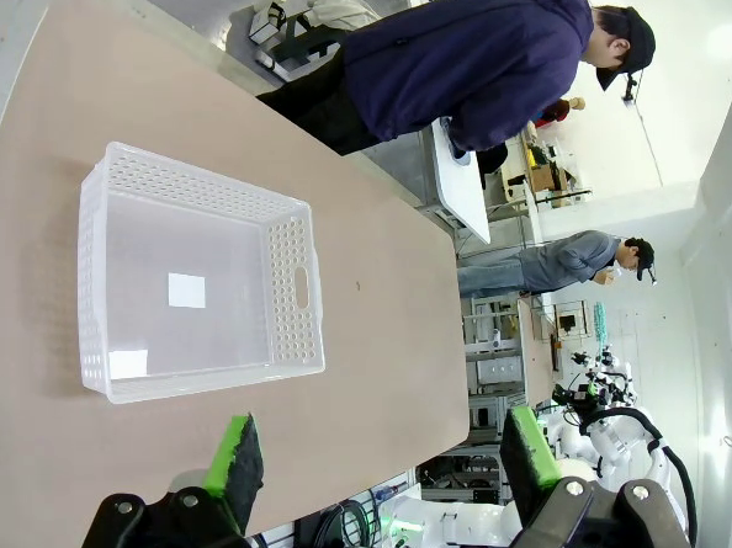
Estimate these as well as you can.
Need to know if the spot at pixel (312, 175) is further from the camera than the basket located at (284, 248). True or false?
True

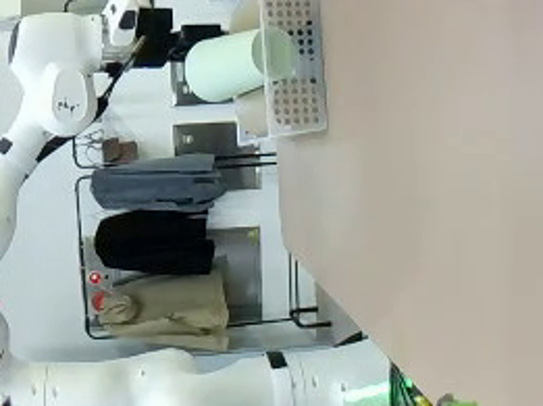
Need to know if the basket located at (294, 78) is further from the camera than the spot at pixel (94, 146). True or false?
False

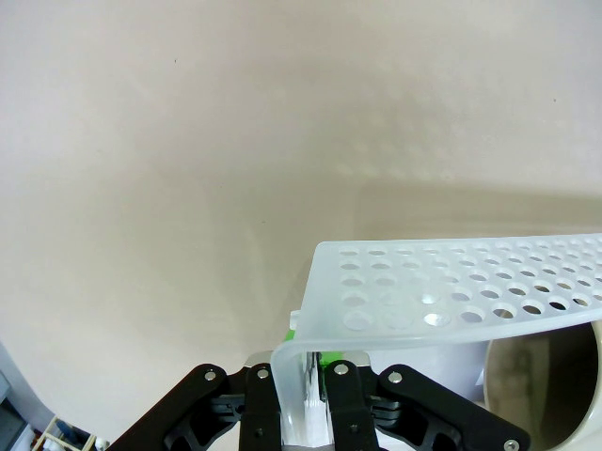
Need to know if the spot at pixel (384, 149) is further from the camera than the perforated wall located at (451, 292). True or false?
True

